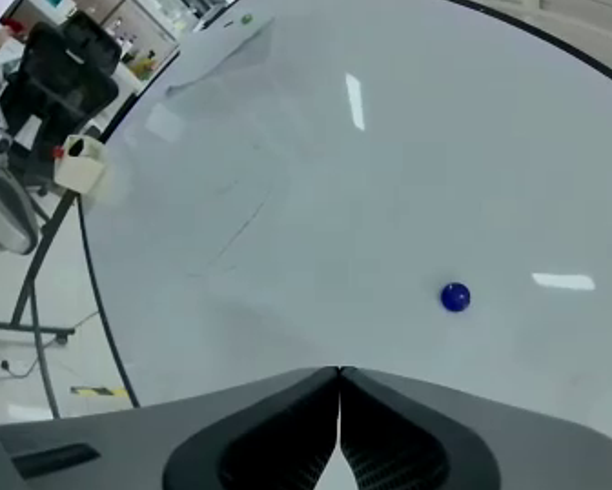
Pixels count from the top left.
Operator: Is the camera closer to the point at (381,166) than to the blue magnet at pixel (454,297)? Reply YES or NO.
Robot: NO.
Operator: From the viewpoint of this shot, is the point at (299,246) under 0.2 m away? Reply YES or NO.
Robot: NO.
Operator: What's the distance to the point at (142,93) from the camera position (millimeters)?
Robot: 664
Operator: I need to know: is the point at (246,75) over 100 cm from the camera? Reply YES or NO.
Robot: NO.
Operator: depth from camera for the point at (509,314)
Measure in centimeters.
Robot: 23
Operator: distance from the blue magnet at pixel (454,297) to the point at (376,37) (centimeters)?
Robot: 43
